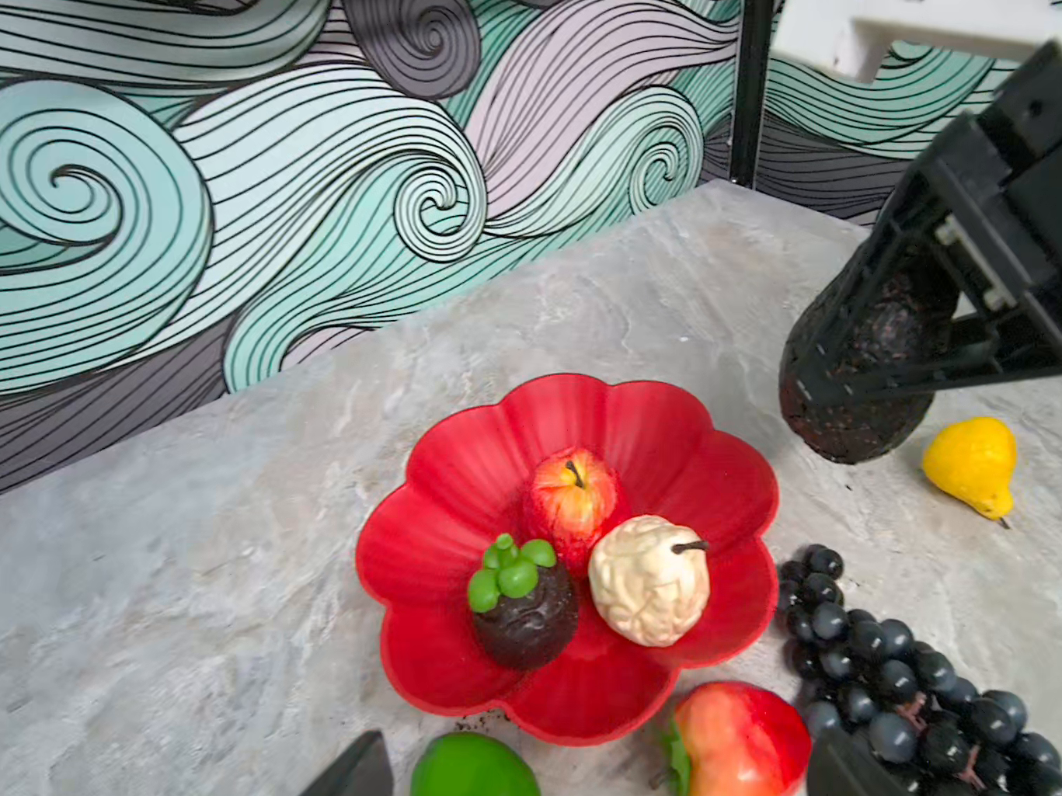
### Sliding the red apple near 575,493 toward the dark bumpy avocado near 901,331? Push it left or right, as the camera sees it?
right

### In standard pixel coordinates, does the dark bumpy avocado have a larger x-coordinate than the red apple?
yes

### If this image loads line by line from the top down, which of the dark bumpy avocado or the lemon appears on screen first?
the dark bumpy avocado

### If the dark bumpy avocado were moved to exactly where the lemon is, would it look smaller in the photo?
yes

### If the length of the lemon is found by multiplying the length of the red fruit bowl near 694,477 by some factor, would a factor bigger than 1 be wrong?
yes

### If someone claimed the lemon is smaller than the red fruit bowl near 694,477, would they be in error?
no

